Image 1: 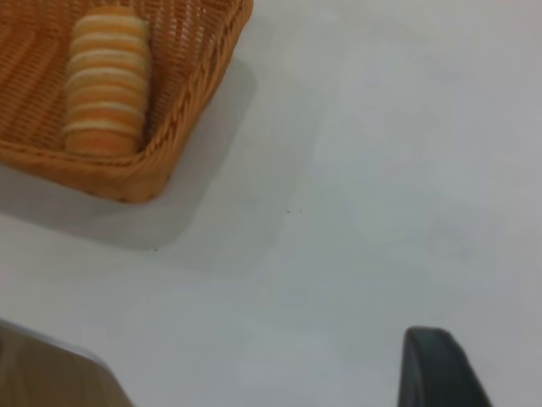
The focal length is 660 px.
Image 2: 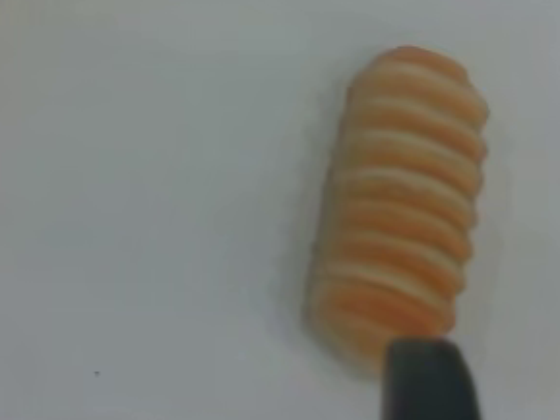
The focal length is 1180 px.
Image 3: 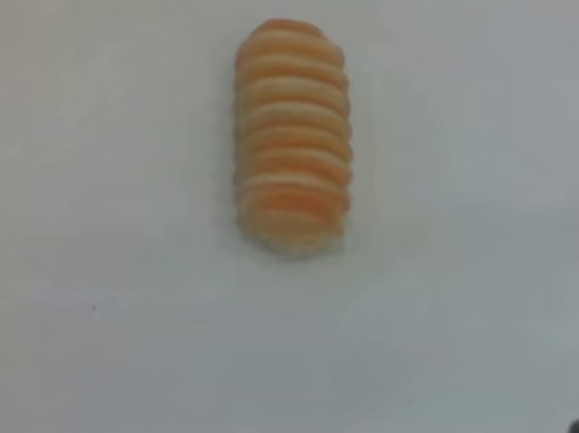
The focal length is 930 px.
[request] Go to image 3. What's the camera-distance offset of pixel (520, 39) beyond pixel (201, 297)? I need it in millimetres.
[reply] 104 millimeters
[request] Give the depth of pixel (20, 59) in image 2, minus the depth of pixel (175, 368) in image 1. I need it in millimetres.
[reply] 97 millimeters
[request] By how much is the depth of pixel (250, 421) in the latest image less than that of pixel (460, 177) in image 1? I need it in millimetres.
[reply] 77 millimeters
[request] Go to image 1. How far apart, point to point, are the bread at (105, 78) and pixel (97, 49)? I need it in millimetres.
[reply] 29 millimeters
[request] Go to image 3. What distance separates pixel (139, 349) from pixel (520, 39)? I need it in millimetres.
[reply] 303 millimeters
